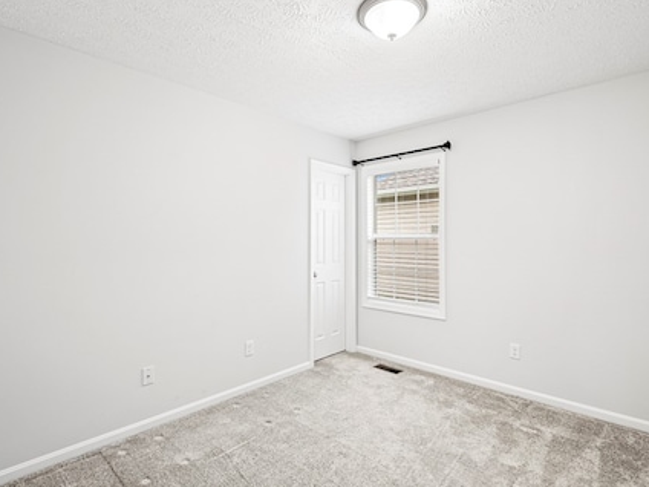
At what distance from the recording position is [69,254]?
231 cm

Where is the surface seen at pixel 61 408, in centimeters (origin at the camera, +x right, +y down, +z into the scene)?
(-159, 99, 230)

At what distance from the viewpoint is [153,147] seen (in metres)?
2.69

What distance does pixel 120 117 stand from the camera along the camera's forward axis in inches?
99.2

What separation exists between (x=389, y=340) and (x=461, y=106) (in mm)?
2486

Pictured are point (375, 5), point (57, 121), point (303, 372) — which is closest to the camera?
point (375, 5)

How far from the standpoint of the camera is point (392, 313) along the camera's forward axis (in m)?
4.18

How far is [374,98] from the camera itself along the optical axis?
10.4 feet

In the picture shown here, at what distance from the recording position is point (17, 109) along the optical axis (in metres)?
2.11

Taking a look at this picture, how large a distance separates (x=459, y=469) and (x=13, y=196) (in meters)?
2.98

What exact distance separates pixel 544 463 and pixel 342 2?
283cm

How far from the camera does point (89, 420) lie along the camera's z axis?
7.93 feet

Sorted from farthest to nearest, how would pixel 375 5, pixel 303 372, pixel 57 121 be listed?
1. pixel 303 372
2. pixel 57 121
3. pixel 375 5

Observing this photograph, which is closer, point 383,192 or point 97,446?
point 97,446

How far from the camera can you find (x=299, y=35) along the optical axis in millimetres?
2188

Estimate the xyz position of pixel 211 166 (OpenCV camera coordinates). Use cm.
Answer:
(-92, -64, 305)

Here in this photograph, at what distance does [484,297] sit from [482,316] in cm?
17

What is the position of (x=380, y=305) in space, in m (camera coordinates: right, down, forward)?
(0.63, 0.69, 4.27)

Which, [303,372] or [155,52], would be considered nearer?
[155,52]

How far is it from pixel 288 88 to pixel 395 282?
7.72 ft

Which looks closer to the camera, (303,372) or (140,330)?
(140,330)

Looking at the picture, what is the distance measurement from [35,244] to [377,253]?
3168 millimetres

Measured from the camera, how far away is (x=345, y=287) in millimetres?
4470
